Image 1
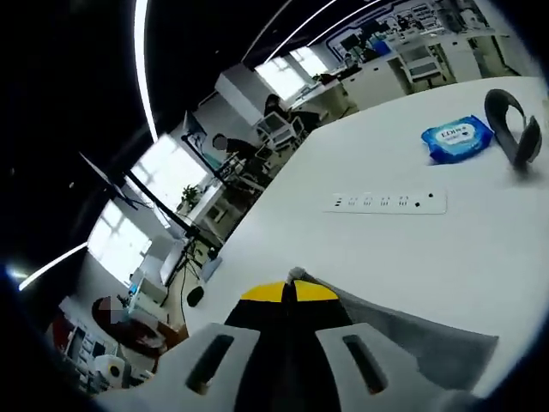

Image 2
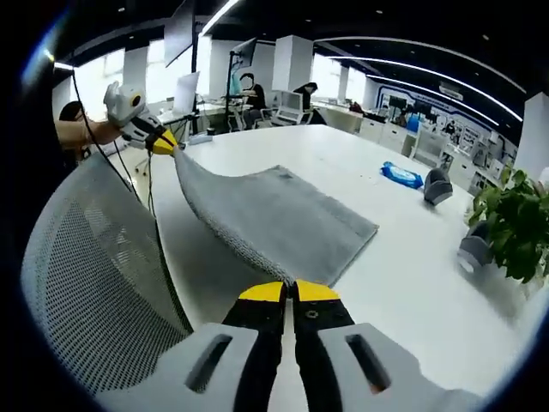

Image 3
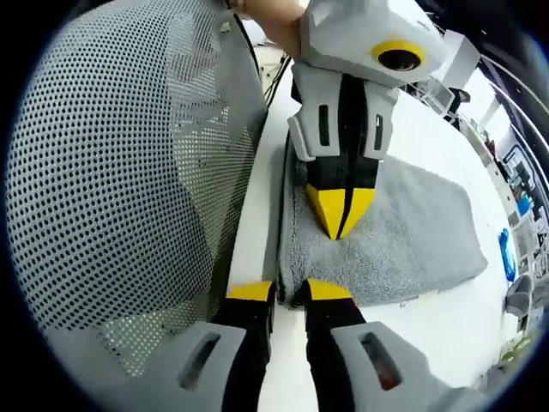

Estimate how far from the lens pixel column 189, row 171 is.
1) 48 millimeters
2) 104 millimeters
2
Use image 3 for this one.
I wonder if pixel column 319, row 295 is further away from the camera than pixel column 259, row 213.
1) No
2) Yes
1
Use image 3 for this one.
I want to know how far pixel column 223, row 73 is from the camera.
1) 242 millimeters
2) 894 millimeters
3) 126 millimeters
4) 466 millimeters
3
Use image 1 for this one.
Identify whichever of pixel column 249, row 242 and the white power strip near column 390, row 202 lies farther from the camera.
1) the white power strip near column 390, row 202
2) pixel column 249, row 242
2
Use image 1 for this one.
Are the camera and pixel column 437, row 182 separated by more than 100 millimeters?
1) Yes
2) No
1
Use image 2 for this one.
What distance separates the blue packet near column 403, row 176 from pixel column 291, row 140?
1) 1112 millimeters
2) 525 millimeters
2
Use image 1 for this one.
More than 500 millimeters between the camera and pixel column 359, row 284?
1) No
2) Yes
1
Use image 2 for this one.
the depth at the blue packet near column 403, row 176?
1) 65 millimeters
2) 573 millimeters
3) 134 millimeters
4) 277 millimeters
2
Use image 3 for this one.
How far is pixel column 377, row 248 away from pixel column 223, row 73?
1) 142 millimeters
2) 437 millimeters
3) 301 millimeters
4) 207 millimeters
4
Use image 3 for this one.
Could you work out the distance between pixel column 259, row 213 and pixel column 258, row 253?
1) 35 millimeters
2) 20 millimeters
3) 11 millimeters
1
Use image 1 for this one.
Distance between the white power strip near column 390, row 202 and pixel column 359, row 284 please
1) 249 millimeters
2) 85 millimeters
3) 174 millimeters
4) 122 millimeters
3
